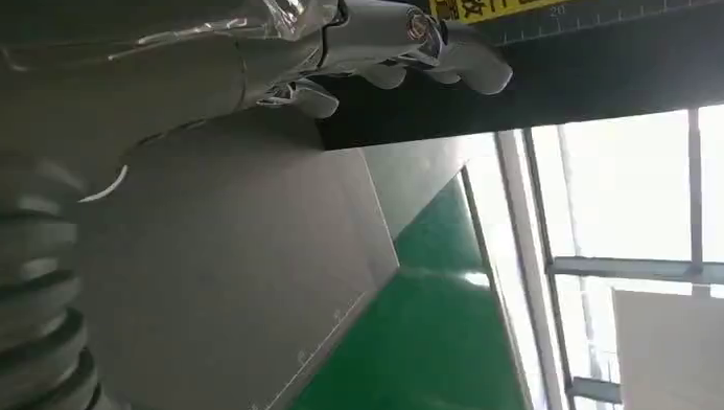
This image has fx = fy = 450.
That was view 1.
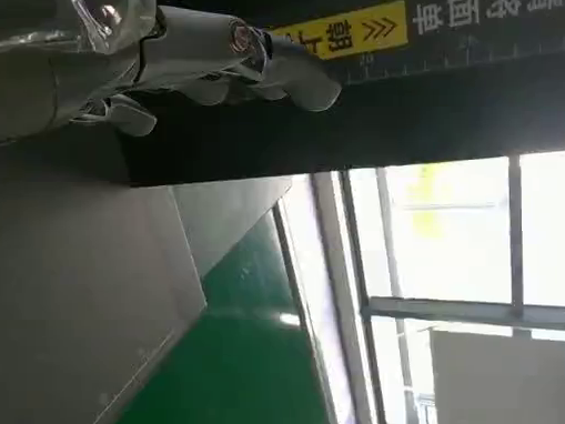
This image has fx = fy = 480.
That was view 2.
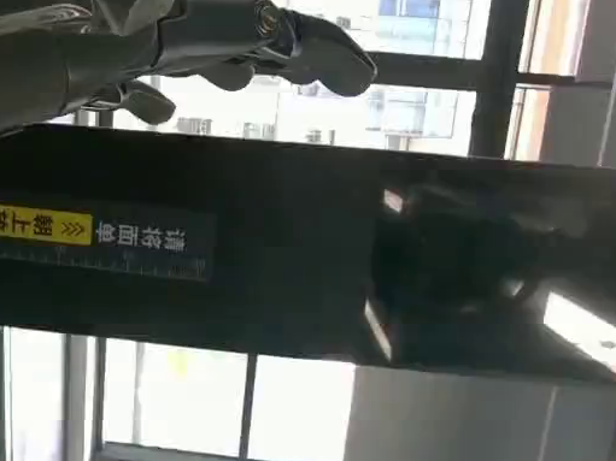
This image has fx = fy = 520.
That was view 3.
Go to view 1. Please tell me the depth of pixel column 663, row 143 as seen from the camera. 182.9 cm.
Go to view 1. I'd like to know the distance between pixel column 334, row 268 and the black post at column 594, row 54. 24.7 cm.
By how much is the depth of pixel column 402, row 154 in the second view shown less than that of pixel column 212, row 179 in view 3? 5.5 cm.
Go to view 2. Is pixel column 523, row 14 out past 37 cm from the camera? No.
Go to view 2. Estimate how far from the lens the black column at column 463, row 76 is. 24.6 cm.
